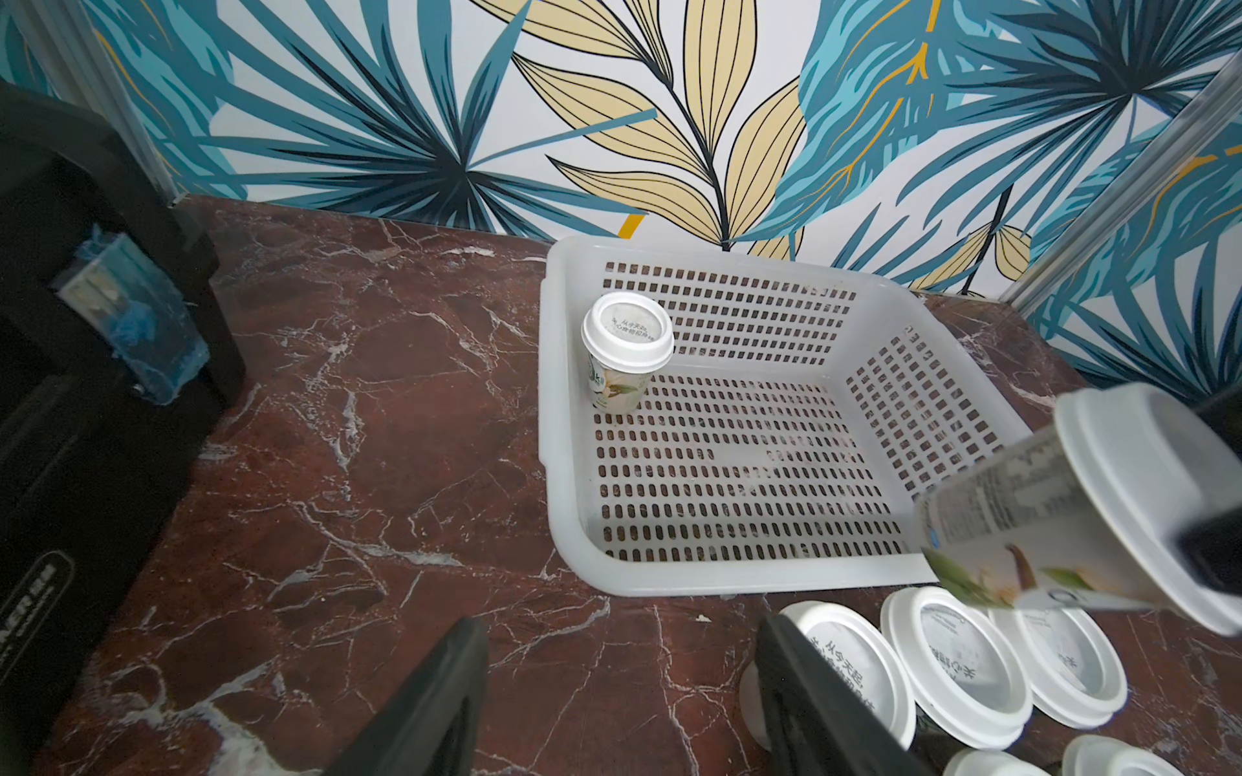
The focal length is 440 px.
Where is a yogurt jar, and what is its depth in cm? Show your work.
Pixel: (627, 324)
Opposite edges: (588, 357), (673, 344)
Size in the image = √((673 - 588)² + (357 - 344)²) = 86 px
Actual size ≈ 6.5 cm
Distance = focal length · actual size / size in the image = 440 · 6.5 / 86 = 33.3 cm
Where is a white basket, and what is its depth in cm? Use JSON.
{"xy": [821, 402], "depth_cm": 44.3}
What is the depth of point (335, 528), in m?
0.277
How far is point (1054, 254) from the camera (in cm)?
68.0
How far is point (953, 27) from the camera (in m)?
0.463
